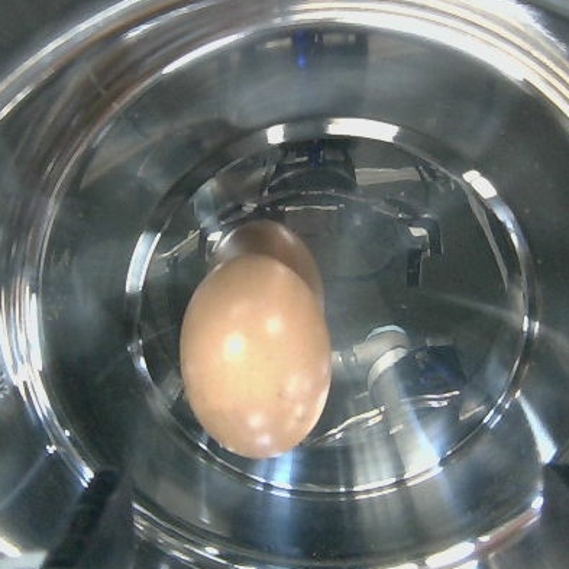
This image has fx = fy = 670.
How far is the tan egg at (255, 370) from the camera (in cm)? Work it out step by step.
Real span ≈ 5.7 cm
Edges: (249, 255), (261, 456)
Apparent span = √((261 - 249)² + (456 - 255)²) = 201 px
Depth = focal length × real span / apparent span = 670 × 5.7 / 201 = 19.0 cm
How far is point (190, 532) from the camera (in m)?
0.226
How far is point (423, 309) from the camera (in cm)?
22.5
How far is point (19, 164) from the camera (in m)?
0.175
